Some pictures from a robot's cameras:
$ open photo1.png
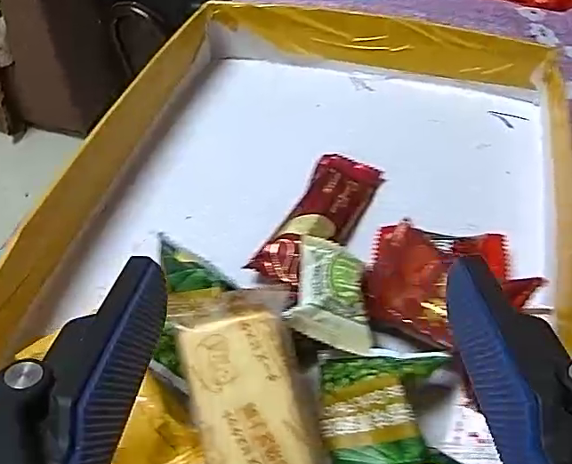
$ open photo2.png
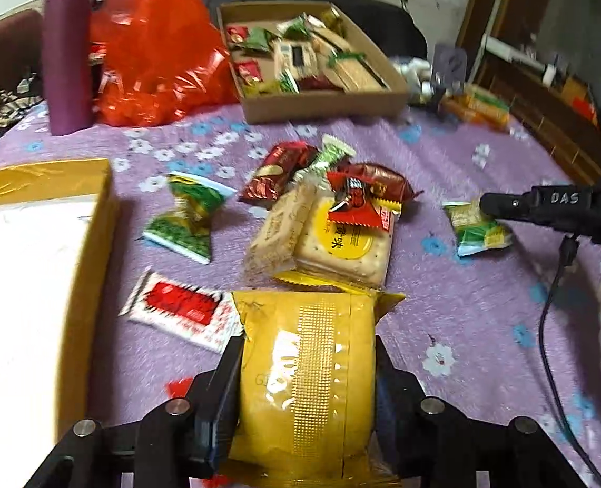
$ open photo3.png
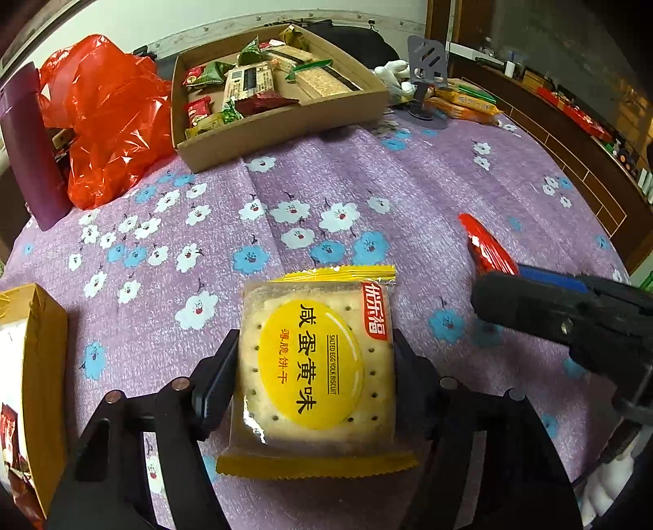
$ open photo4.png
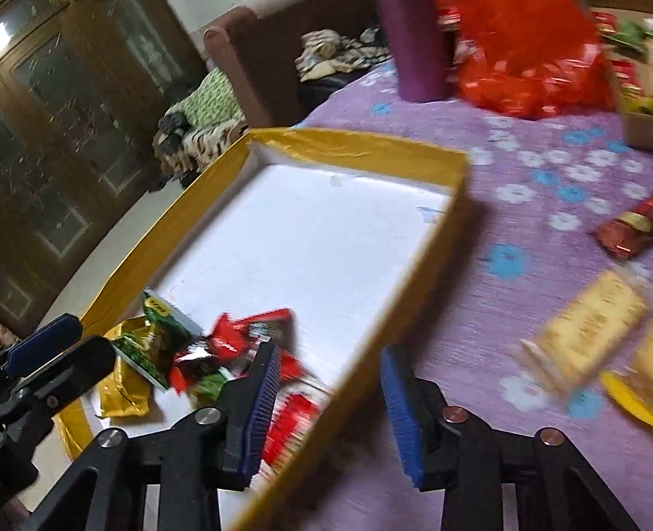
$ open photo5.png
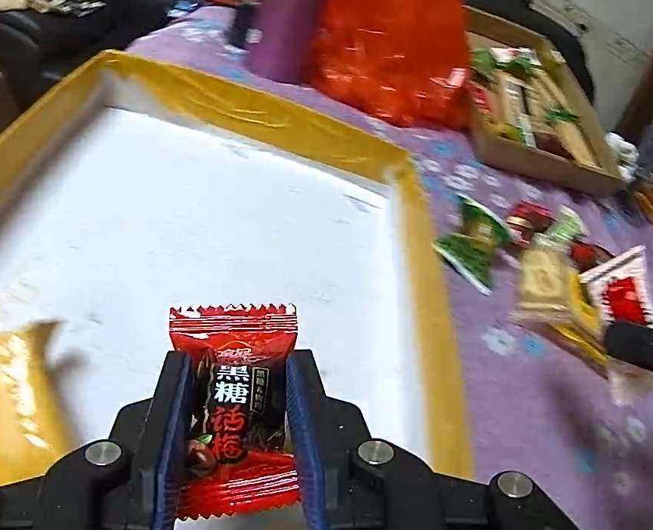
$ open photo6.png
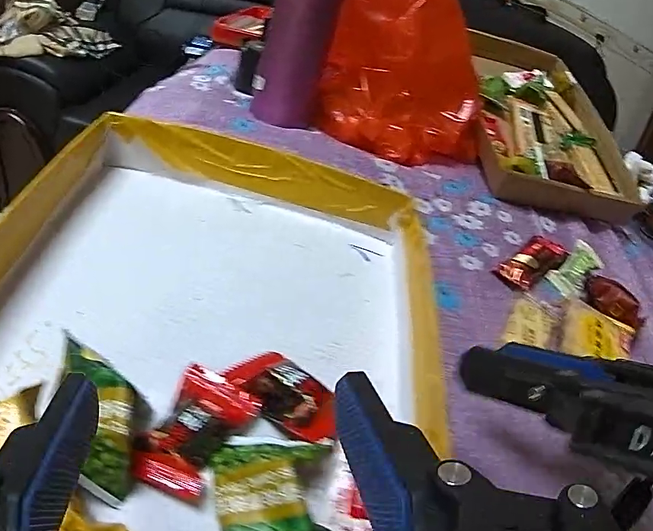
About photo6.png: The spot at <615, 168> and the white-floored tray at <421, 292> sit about 16.4 in from each other.
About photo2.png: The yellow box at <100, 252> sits 7.3 in from the camera.
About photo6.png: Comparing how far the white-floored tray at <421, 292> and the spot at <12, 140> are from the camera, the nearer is the white-floored tray at <421, 292>.
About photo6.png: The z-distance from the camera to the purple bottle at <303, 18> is 15.4 in.
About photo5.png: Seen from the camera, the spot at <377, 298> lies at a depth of 10.7 in.
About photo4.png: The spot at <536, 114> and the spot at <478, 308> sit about 8.4 in from each other.
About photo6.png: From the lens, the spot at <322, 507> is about 7.6 in away.
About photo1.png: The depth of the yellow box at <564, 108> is 10.0 in.
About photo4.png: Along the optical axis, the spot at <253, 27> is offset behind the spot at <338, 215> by 30.1 in.
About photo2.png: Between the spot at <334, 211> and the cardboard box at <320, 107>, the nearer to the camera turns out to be the spot at <334, 211>.
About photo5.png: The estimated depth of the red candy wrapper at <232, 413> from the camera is 4.5 in.
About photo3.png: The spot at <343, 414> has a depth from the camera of 3.4 in.
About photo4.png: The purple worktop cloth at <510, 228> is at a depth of 8.0 in.
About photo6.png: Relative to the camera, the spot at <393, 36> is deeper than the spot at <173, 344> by 7.6 in.
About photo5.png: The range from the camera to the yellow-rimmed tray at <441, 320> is 8.9 in.
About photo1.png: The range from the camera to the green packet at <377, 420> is 7.3 in.
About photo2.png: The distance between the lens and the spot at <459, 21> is 56.0 in.
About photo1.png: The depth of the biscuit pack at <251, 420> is 7.2 in.
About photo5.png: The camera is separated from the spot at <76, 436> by 5.9 in.
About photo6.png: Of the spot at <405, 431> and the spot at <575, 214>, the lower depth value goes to the spot at <405, 431>.
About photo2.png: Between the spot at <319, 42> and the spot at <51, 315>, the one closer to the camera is the spot at <51, 315>.
